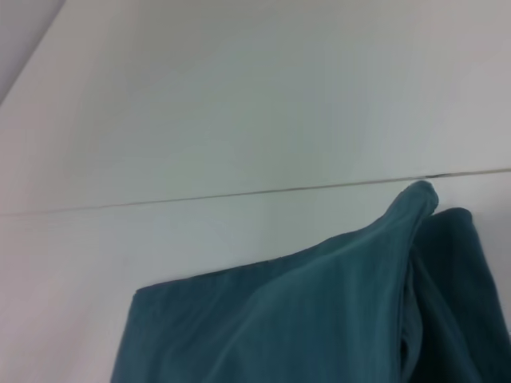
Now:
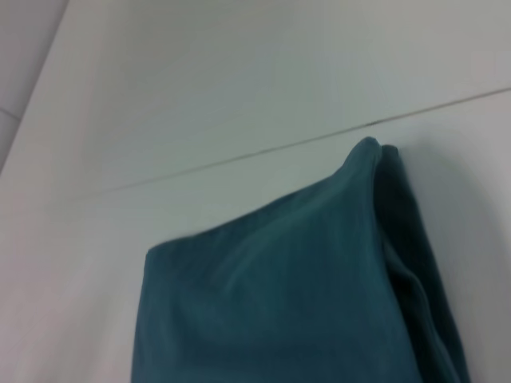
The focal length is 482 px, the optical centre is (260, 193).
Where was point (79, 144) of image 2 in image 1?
[60, 151]
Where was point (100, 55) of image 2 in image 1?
[98, 58]
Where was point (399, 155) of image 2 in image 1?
[474, 222]
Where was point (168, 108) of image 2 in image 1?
[174, 126]
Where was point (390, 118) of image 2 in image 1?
[461, 175]
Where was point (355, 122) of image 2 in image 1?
[415, 174]
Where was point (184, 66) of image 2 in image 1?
[198, 83]
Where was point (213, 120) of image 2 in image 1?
[230, 147]
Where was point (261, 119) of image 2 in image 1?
[291, 153]
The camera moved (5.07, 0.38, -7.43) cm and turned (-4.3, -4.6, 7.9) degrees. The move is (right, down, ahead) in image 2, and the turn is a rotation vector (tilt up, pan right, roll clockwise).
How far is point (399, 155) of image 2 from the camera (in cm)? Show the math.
Match in image 1: (474, 222)
Lens distortion: small
Without the rotation = (474, 222) rotated by (4.3, 4.6, -7.9) degrees = (522, 153)
Shift in x = 522 - 399 = 123 px
Pixels from centre = 522 - 260 = 262 px
Depth = (focal length * move right - pixels from centre * move ahead) / shift = (482 * 5.07 - 262 * (-7.43)) / 123 = (2443.74 - (-1946.66)) / 123 = 4390.4 / 123 = 35.7 cm
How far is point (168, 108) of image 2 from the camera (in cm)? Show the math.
Match in image 1: (174, 126)
Lens distortion: small
Without the rotation = (174, 126) rotated by (4.3, 4.6, -7.9) degrees = (202, 100)
Shift in x = 202 - 168 = 34 px
Pixels from centre = 202 - 260 = -58 px
Depth = (focal length * move right - pixels from centre * move ahead) / shift = (482 * 5.07 - (-58) * (-7.43)) / 34 = (2443.74 - 430.94) / 34 = 2012.8 / 34 = 59.2 cm
